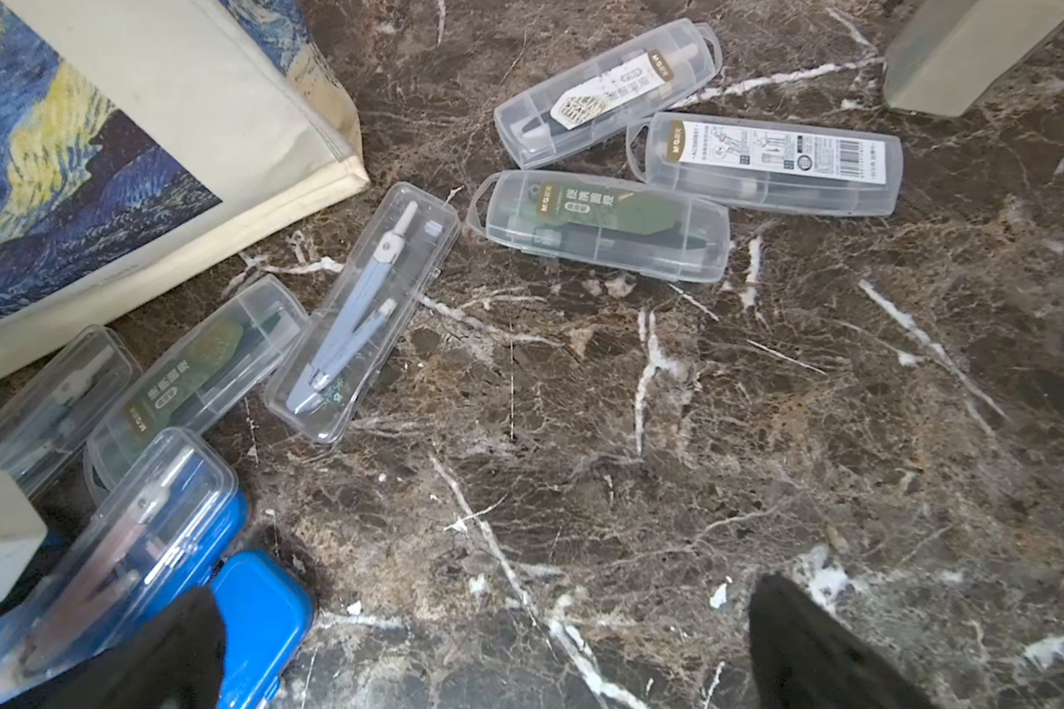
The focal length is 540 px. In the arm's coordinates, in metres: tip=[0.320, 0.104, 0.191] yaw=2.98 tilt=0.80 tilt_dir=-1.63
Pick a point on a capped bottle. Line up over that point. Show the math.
Capped bottle: pixel (990, 17)
Spot straight below the gripper: (523, 542)
Offset right in the image ~ 0.216 m
Offset up in the image ~ 0.211 m
Image right, in the arm's axes = (cos(yaw), sin(yaw)) = (cos(2.98), sin(2.98)) = (-0.987, 0.161)
Image up, in the arm's axes = (-sin(yaw), cos(yaw)) = (-0.161, -0.987)
Move = offset right * image right + offset up * image up = 0.216 * (-0.987, 0.161) + 0.211 * (-0.161, -0.987) = (-0.247, -0.173) m
Goal = tip + move = (0.320, 0.104) + (-0.247, -0.173) = (0.073, -0.069) m
Length of the move = sqrt((-0.247)**2 + (-0.173)**2) = 0.302 m
Lined up to begin with (within 0.02 m)? 0.302 >= 0.02, so no
